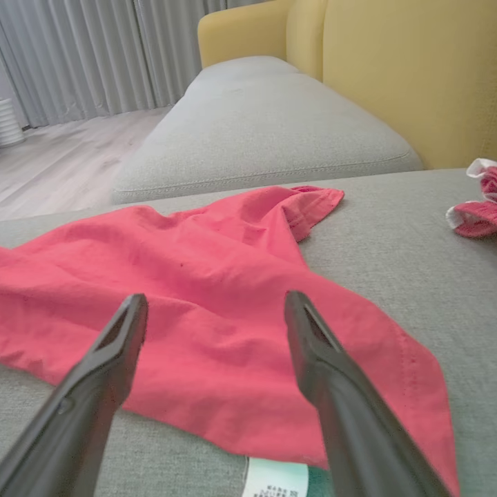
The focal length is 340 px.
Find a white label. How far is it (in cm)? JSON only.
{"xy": [276, 478], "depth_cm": 14.3}
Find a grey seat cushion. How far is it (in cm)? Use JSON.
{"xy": [261, 128], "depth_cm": 66.2}
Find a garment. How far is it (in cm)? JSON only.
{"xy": [31, 297], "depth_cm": 21.3}
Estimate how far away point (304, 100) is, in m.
0.84
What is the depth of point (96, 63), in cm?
324.7
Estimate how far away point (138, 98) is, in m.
3.43
